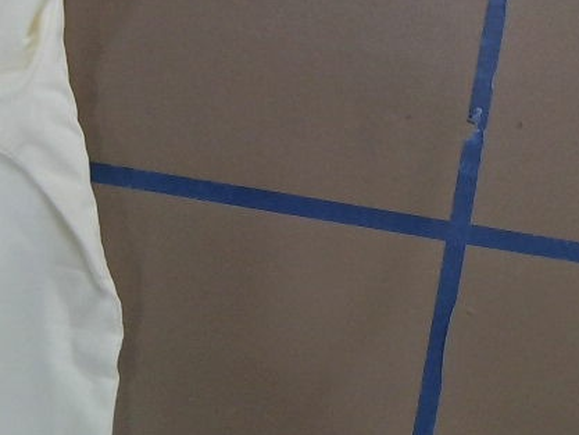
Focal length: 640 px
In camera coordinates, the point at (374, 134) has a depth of 31.3 cm.
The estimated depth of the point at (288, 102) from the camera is 31.3 cm.
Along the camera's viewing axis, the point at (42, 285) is 31.7 cm out.
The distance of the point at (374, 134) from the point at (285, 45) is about 6.2 cm.
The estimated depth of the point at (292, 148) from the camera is 31.4 cm.
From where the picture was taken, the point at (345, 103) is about 31.3 cm away.
